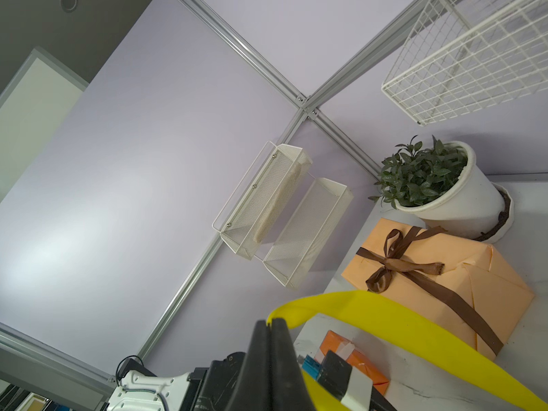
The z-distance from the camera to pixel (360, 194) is 33.9in.
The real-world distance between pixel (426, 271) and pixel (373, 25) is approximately 16.7in.
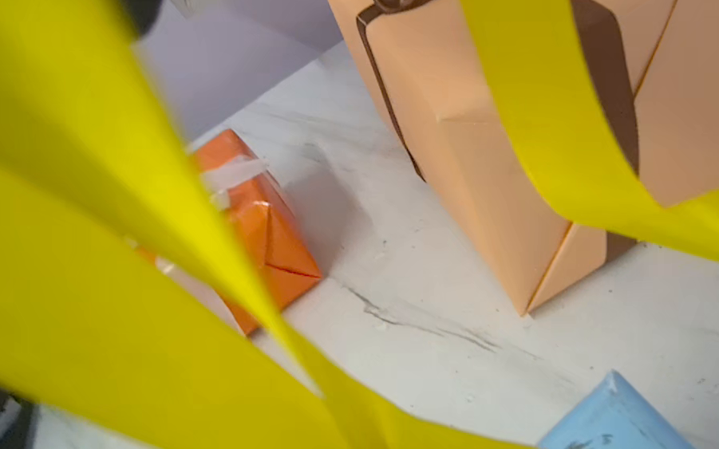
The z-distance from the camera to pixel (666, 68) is 8.8in.
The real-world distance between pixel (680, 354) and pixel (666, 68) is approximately 4.9in.
